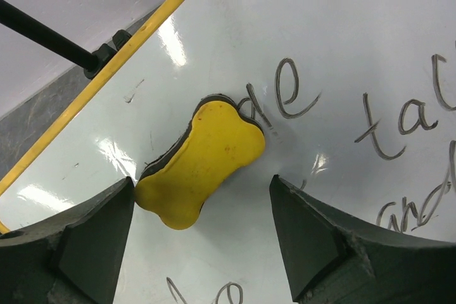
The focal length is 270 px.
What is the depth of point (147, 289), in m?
0.18
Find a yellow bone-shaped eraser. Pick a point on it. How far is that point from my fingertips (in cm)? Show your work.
Where the fingertips would meet: pixel (202, 183), depth ≈ 15.0 cm
Yellow bone-shaped eraser: pixel (204, 161), depth ≈ 13.1 cm
Forward = object depth - fingertip depth = 13.1 - 15.0 = -1.9 cm
Right of the fingertips ≈ 0.1 cm
Down from the fingertips ≈ -1.3 cm
Total distance = √(forward² + right² + down²) = √((-1.9)² + 0.1² + (-1.3)²) = 2.3 cm
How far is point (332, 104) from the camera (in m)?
0.13
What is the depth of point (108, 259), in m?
0.11
